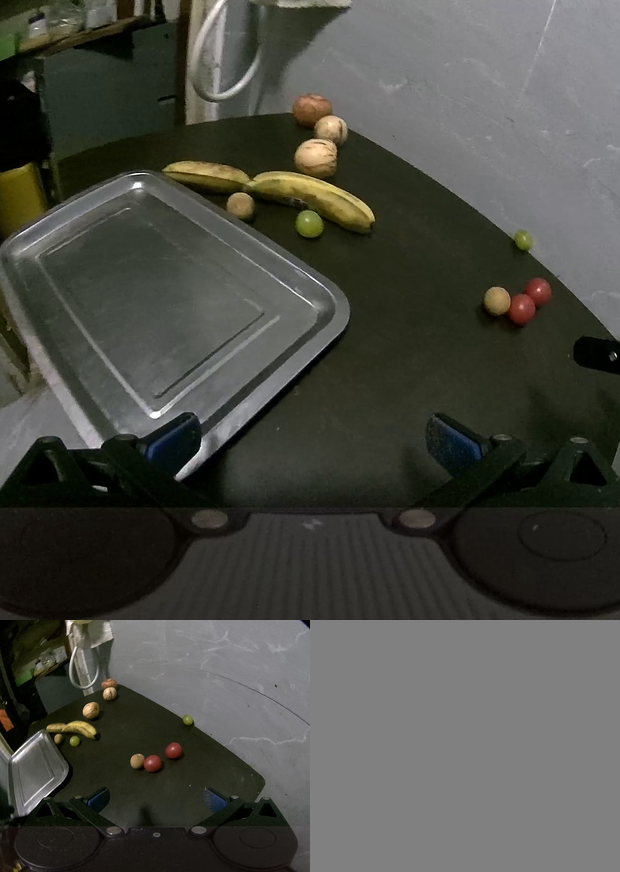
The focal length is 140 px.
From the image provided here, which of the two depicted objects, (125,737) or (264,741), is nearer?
(264,741)

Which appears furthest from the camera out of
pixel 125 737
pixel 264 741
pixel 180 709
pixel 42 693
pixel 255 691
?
pixel 42 693

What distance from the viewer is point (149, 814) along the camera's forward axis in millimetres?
214

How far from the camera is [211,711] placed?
29.4 centimetres

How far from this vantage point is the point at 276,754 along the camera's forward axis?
7.83 inches

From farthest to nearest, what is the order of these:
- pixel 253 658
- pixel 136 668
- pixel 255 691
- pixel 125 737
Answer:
pixel 136 668 > pixel 125 737 > pixel 255 691 > pixel 253 658

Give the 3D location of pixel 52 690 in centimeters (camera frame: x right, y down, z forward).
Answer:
(-87.2, -51.7, 90.4)

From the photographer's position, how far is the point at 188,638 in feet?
0.749

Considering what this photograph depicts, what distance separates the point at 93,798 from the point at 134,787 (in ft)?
0.517

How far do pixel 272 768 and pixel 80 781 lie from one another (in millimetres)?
386

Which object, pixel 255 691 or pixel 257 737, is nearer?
pixel 255 691

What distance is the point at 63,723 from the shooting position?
0.433 metres

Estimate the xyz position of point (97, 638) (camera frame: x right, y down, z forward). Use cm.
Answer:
(-26.4, -51.1, 46.2)

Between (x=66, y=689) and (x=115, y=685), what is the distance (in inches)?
31.32

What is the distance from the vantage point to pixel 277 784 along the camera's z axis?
0.217 metres

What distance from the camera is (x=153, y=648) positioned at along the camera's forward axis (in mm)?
325

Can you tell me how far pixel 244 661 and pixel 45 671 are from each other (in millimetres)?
1324

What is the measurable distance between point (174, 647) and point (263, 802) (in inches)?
13.53

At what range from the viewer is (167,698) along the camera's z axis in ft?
1.316

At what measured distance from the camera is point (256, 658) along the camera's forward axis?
14.9 centimetres

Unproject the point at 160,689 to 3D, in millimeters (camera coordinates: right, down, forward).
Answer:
(12, -191, 409)

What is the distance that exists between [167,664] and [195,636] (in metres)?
0.121

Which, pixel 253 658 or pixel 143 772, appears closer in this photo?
pixel 253 658
